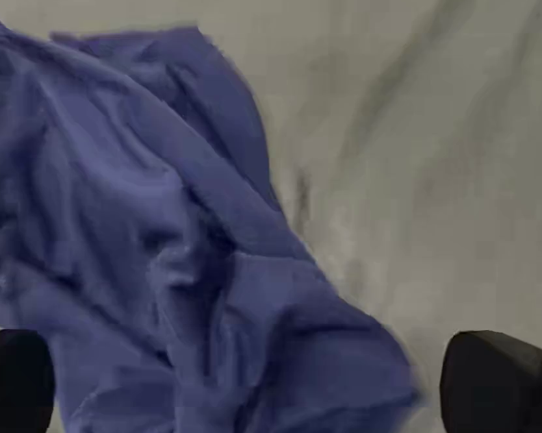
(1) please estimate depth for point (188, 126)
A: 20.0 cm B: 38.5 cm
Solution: A
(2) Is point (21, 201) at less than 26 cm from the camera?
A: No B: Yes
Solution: B
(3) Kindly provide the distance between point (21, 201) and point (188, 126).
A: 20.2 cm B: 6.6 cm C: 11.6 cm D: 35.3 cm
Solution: C
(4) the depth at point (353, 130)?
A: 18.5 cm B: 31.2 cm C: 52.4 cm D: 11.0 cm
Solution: A
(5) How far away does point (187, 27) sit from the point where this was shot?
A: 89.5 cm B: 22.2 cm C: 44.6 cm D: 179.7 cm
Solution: B
